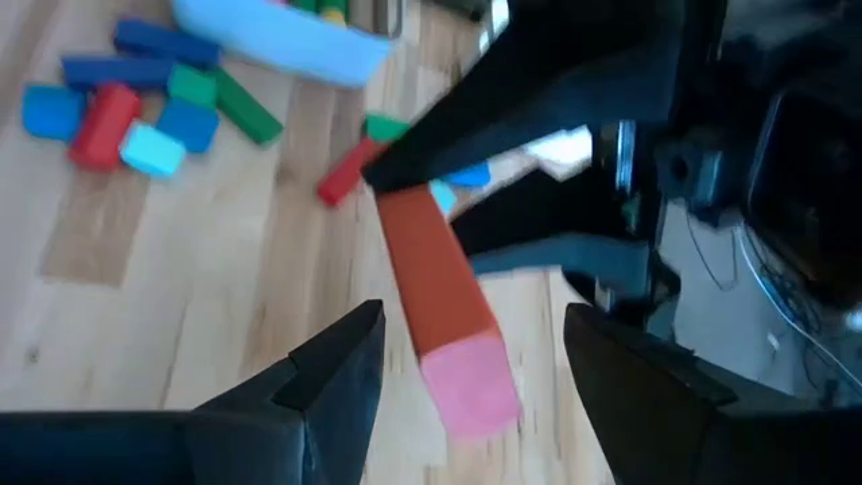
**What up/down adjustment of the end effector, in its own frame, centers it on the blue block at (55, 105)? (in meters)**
0.041 m up

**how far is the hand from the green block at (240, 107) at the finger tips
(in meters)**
roughly 0.341 m

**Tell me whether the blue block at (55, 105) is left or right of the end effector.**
left

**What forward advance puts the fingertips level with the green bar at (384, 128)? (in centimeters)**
roughly 35.5 cm

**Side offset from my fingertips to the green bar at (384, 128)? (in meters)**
0.063 m to the left

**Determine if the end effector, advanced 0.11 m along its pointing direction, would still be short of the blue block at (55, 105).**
yes

